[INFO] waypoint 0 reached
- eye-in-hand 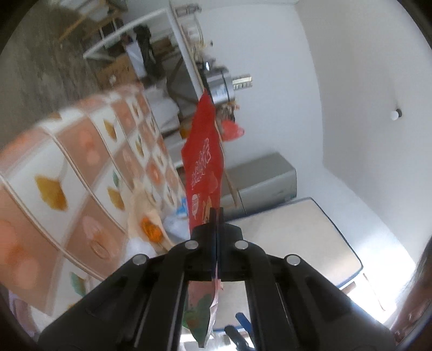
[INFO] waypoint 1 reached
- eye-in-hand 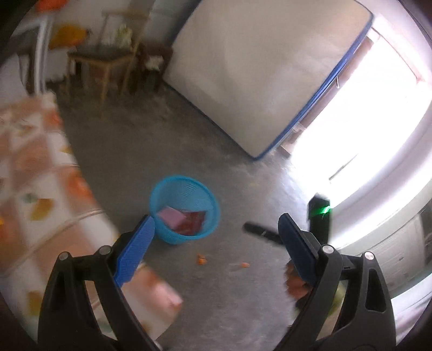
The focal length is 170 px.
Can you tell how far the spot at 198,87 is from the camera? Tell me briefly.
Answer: 1.40 m from the camera.
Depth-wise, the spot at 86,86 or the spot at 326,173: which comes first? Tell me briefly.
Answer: Going with the spot at 86,86.
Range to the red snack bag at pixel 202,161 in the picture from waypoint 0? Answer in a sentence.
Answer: The camera is 0.13 m from the red snack bag at pixel 202,161 in the picture from waypoint 0.
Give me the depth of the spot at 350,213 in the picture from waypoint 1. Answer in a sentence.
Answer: The depth is 1.27 m.
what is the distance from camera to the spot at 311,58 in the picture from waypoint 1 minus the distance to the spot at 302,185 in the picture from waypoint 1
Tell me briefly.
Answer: About -0.72 m.
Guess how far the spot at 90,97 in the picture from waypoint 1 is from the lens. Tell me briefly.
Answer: 0.93 m from the camera.
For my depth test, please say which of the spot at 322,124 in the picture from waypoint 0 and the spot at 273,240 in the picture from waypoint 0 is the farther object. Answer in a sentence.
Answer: The more distant is the spot at 322,124 in the picture from waypoint 0.
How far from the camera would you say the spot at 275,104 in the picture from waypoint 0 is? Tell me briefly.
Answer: Estimated at 2.39 m.
